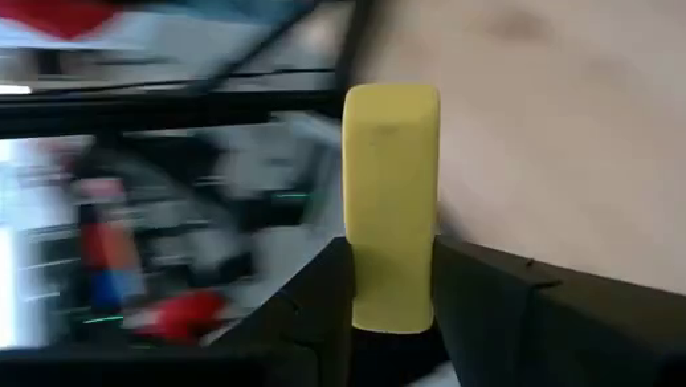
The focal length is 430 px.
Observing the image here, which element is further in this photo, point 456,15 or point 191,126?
point 191,126

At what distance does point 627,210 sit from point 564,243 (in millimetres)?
65

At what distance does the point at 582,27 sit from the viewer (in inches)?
13.26

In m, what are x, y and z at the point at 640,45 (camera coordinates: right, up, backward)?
(0.218, 0.108, -0.303)

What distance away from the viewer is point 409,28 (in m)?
0.51

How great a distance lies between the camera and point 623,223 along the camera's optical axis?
1.097 feet

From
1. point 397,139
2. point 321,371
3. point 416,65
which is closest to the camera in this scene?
point 321,371

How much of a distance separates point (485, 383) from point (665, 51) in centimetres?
32.7

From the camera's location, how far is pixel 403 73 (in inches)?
20.91

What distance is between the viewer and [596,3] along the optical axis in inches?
12.76

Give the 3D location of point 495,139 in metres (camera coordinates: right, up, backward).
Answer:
(0.154, 0.054, -0.427)

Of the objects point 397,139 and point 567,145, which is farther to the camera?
point 567,145

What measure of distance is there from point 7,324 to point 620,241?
4.21 m

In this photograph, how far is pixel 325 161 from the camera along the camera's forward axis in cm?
71.9

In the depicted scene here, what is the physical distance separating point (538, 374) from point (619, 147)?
1.106ft

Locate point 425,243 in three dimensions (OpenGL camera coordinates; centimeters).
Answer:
(1.8, -1.1, -9.3)

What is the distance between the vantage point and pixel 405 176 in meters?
0.09

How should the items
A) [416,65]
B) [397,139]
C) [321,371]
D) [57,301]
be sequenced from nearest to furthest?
1. [321,371]
2. [397,139]
3. [416,65]
4. [57,301]

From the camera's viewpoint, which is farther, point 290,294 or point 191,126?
point 191,126

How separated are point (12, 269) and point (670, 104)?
4.29 meters

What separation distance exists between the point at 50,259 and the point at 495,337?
407.0 cm

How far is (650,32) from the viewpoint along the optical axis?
0.30 metres

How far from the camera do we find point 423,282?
9.5cm
